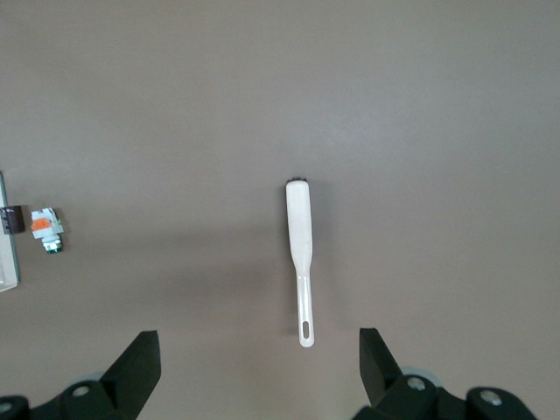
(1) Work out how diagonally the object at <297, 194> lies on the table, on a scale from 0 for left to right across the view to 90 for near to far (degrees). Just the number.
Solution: 86
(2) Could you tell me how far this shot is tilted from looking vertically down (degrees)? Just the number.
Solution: 8
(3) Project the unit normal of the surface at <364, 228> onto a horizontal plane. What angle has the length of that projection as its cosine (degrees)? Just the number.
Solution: 90
